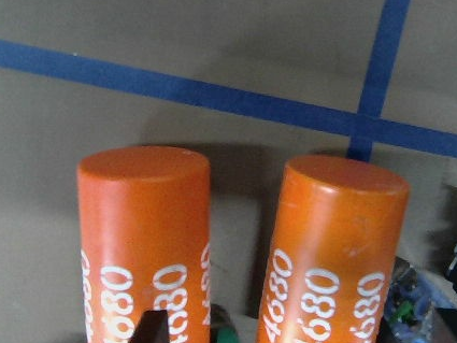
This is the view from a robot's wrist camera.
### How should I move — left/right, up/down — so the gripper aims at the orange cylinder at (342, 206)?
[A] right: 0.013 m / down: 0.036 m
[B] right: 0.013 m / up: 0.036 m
[B] right: 0.013 m / up: 0.036 m

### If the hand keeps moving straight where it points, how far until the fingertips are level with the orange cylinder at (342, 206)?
0.007 m

